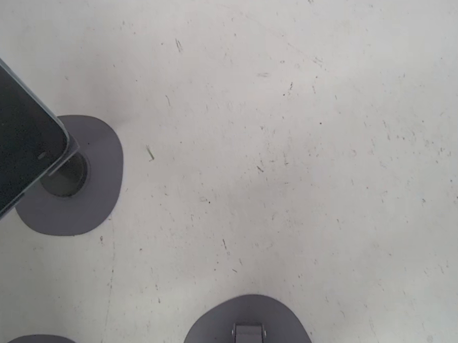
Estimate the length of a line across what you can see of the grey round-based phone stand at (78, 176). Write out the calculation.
Physical size ≈ 8.5 cm
Edge pixels: (51, 234), (105, 123)
Size in pixels = √((105 - 51)² + (234 - 123)²) = 123 px
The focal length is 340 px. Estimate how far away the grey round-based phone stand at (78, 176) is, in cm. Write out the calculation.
Depth = focal length × physical size / size in pixels = 340 × 8.5 / 123 = 23.5 cm
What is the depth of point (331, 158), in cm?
22.3
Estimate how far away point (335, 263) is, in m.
0.212
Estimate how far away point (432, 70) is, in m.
0.225
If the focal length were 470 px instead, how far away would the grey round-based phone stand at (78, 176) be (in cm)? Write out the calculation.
Depth = focal length × physical size / size in pixels = 470 × 8.5 / 123 = 32.5 cm
